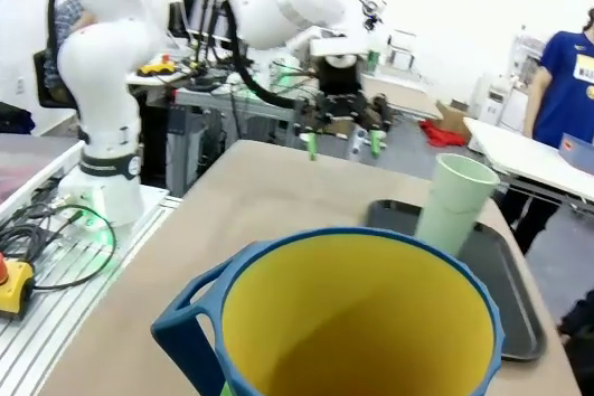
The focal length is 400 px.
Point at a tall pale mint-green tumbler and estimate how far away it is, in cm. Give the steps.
Location: (462, 186)
Opposite edges: (430, 191), (478, 215)
Size in the image = √((478 - 430)² + (215 - 191)²) = 54 px
Actual size ≈ 7.3 cm
Depth = focal length × actual size / size in the image = 400 × 7.3 / 54 = 54.1 cm
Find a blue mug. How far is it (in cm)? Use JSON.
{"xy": [355, 354], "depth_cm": 15.0}
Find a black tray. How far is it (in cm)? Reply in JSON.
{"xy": [484, 253], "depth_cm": 67.3}
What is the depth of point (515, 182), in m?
1.489
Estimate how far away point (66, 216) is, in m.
0.636
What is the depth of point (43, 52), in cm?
159.7
